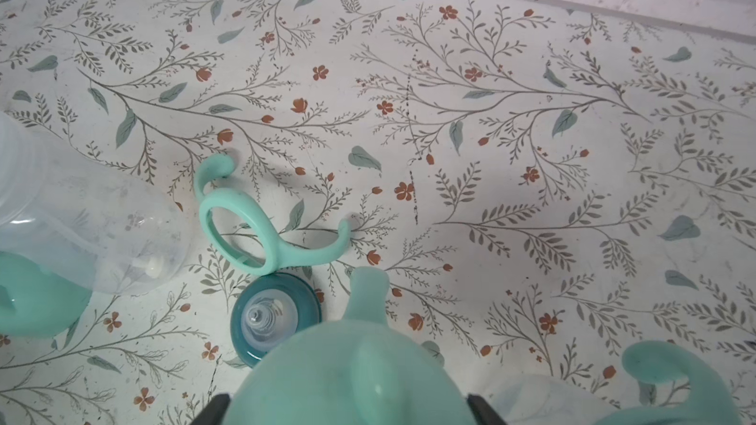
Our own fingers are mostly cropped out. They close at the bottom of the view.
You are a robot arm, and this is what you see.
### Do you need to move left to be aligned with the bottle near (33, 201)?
yes

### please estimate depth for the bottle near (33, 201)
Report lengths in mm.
148

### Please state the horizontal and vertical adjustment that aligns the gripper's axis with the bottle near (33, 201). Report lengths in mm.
left 148, then up 34

